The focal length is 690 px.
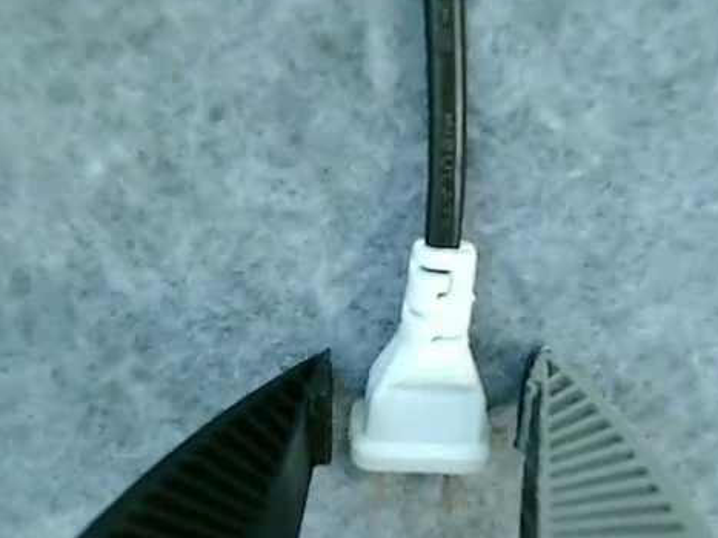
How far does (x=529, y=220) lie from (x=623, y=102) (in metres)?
0.02

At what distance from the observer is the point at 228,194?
10.6cm

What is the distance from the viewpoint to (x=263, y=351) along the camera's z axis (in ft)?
0.39

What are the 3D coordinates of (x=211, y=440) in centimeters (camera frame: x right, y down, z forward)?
(-2.2, 2.5, 10.1)

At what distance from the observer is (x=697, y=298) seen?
11.4cm

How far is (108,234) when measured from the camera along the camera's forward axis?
10.9cm

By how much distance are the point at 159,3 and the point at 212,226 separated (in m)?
0.03

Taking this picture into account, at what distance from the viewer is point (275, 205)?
0.349 ft

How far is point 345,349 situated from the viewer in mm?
118

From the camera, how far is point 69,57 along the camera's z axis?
9.7cm

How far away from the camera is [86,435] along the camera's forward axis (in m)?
0.13

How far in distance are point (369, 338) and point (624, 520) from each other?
0.159 feet

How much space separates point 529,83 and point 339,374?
5.7 cm

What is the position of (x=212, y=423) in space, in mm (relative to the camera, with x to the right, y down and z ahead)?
(-22, 23, 104)

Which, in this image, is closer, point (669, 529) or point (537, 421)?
point (669, 529)

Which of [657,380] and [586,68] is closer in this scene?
[586,68]

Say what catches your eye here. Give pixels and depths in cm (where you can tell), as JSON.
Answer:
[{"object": "white plug", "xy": [420, 389], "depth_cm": 10.9}, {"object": "black cord", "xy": [442, 79]}]
